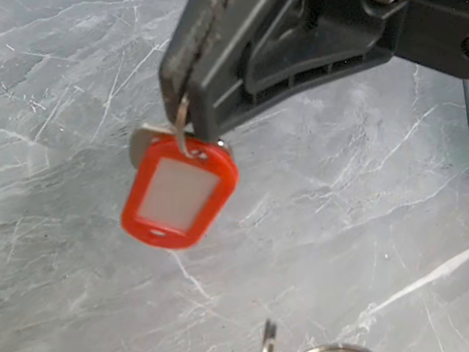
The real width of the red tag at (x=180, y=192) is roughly nineteen millimetres.
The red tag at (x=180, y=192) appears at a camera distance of one hundred six millimetres.
